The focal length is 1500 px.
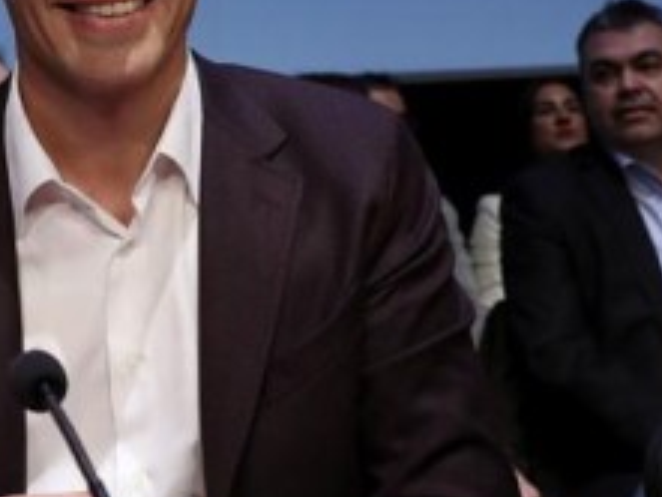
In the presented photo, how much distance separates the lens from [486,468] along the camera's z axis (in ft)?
4.87

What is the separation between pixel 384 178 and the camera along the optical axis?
1.60 metres

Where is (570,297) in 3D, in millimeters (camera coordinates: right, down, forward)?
(582, 119, 3741)

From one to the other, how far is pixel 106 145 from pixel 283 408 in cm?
34

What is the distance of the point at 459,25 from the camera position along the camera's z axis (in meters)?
4.79

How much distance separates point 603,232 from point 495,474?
7.78 feet

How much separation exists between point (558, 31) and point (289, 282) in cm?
354

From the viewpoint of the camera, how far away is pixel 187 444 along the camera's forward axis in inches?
60.0

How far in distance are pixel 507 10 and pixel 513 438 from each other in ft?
5.66

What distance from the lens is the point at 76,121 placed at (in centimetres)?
156

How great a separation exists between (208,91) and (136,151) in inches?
4.6

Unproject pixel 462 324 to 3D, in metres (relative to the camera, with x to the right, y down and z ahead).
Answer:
(0.13, 0.08, 1.57)

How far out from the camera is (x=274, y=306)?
1.50 m

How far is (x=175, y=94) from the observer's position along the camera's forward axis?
1602mm

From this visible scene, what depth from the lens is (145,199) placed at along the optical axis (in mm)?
1583

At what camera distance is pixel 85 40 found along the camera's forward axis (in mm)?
1475

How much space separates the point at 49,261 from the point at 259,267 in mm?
227

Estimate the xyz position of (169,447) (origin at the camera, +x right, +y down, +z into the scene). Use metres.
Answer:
(-0.16, 0.20, 1.52)
